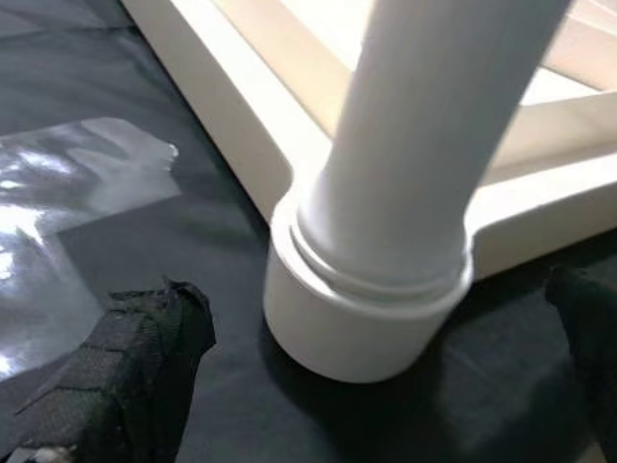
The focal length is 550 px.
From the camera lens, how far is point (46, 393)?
0.07 metres

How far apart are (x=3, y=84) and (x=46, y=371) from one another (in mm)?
126

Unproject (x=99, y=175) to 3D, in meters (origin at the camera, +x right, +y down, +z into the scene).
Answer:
(-0.067, -0.018, 0.184)

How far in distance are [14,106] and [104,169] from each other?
0.05 m

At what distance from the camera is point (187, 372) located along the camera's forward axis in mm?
91

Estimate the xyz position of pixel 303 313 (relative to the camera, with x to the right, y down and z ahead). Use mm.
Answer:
(-1, 19, 124)

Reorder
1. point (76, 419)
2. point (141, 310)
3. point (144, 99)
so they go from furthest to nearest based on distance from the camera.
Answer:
point (144, 99)
point (141, 310)
point (76, 419)

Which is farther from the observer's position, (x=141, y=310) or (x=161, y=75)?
(x=161, y=75)

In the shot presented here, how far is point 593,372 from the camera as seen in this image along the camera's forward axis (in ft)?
0.28

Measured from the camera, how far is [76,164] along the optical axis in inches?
7.32

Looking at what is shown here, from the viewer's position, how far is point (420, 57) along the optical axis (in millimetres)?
89

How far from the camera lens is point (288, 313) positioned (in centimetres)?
12.9

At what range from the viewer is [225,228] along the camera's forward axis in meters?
0.17

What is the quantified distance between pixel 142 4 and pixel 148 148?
87mm

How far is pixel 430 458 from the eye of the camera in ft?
0.43

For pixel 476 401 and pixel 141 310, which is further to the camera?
pixel 476 401

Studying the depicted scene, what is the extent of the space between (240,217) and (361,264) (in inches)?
3.00

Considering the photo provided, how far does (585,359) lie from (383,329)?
42mm

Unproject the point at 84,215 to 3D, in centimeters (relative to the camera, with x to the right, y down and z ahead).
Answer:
(-6.7, -0.4, 17.0)

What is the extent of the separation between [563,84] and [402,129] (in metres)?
0.27

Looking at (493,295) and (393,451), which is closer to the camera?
(393,451)

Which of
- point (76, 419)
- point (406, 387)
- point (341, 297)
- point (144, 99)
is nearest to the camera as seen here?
point (76, 419)

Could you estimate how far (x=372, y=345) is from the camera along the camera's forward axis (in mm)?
124
